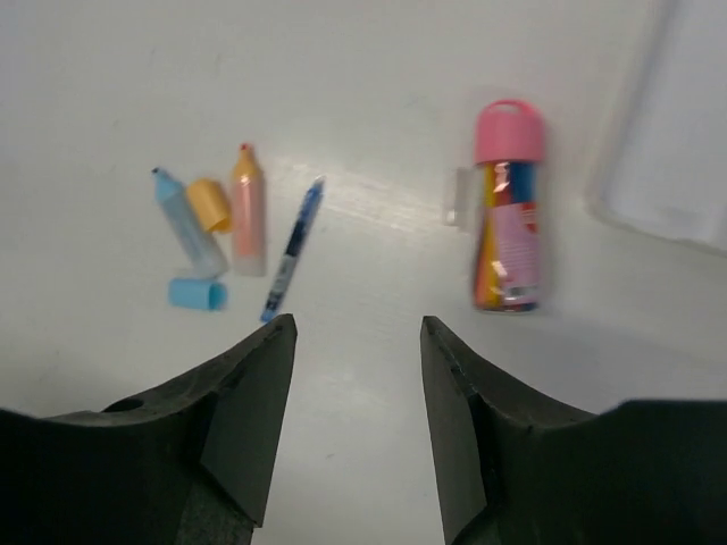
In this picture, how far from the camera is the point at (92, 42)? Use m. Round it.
Roughly 0.38m
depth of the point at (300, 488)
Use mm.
Roughly 355mm
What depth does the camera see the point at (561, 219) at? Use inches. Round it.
Roughly 12in
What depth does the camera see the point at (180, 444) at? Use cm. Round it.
Roughly 6cm
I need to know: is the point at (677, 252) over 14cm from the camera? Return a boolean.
True
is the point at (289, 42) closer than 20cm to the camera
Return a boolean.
False
